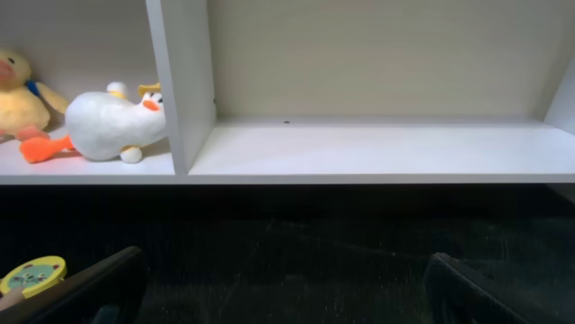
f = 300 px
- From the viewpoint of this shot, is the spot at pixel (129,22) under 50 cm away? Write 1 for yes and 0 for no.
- 1
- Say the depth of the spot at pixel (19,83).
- 38.1 cm
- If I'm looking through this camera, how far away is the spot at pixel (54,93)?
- 42.2 cm
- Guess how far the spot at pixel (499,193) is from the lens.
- 45.1 cm
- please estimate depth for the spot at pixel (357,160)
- 34.5 cm
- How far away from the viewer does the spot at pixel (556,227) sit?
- 37.8 cm
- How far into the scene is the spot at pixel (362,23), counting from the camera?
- 42.6 cm
